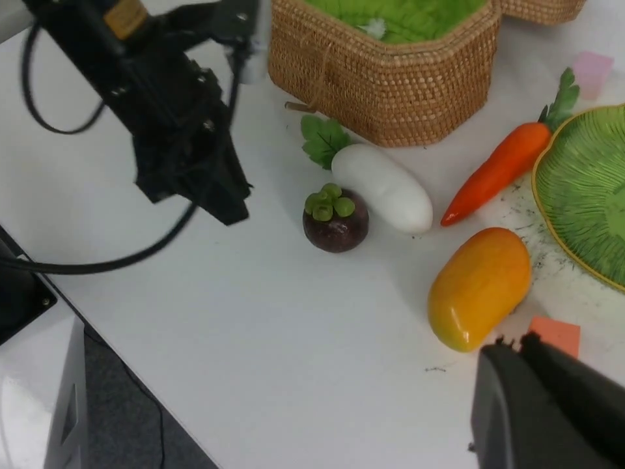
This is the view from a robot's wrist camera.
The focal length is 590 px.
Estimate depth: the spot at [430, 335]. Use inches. About 20.5 in
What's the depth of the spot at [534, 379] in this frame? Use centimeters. About 9.6 cm
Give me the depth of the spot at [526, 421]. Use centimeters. About 8.5 cm
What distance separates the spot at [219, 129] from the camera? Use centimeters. About 40.0 cm
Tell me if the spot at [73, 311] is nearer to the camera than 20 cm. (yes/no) No
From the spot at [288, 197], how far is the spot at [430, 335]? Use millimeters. About 217 mm
